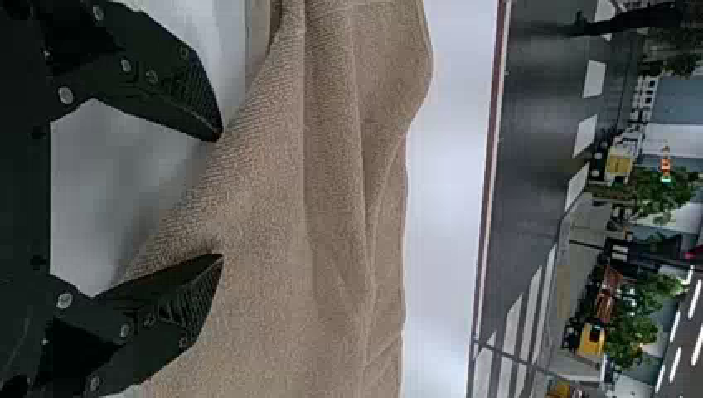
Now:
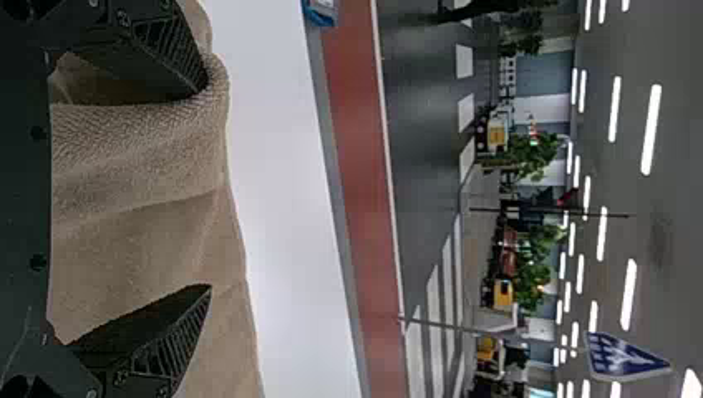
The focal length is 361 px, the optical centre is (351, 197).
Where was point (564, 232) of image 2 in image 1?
[685, 289]
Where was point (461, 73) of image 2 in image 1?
[589, 92]
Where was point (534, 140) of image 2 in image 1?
[667, 176]
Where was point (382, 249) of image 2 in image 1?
hidden
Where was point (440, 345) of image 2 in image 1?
[509, 379]
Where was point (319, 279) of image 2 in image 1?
[455, 316]
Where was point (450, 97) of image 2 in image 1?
[570, 116]
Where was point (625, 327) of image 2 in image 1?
out of view
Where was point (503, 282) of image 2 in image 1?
[594, 328]
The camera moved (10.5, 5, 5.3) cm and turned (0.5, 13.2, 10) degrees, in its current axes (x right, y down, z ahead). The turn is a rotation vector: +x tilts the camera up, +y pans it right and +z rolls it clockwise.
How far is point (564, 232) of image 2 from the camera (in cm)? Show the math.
Match in image 1: (685, 289)
Lens distortion: small
Corrected for the turn = (685, 289) rotated by (-0.5, -13.2, -10) degrees = (565, 234)
Disparity in y = 234 - 232 = 2 px, too small to triangulate
Estimated depth ≈ 1201.1 cm
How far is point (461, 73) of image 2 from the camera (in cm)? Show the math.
Match in image 1: (589, 92)
Lens distortion: small
Corrected for the turn = (589, 92) rotated by (-0.5, -13.2, -10) degrees = (465, 78)
Disparity in y = 78 - 73 = 5 px, too small to triangulate
Estimated depth ≈ 640.0 cm
